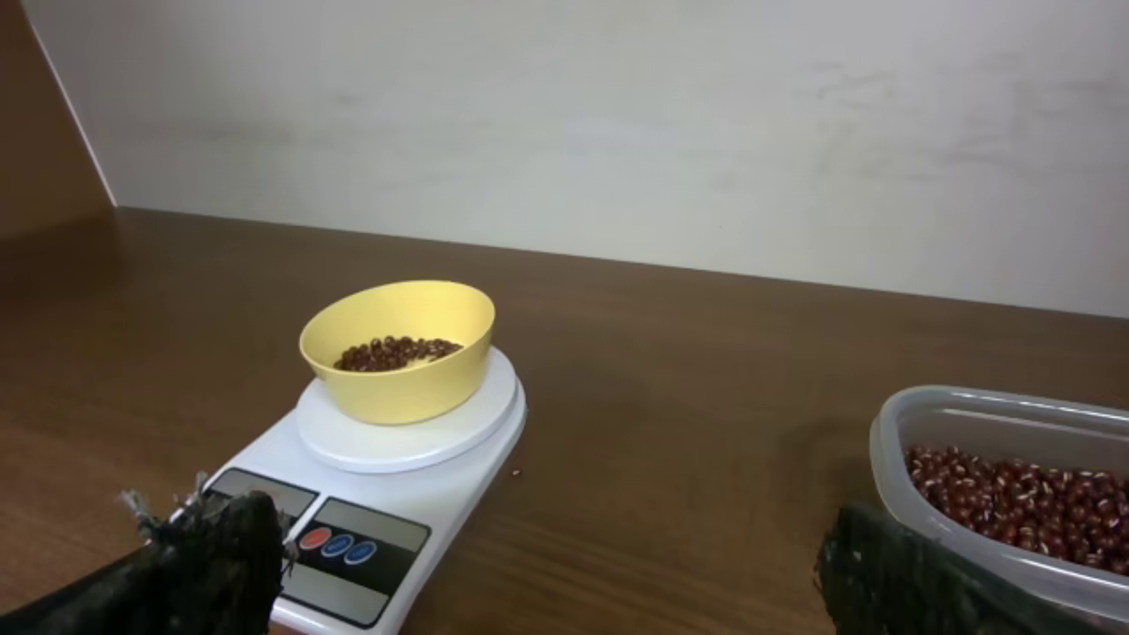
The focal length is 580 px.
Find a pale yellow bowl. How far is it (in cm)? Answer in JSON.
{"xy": [429, 309], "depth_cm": 40.7}
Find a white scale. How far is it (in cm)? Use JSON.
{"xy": [378, 485], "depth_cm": 31.9}
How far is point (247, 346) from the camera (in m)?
0.512
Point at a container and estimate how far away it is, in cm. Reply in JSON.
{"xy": [1064, 434], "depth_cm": 27.9}
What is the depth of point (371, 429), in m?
0.338
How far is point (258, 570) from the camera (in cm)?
8.8
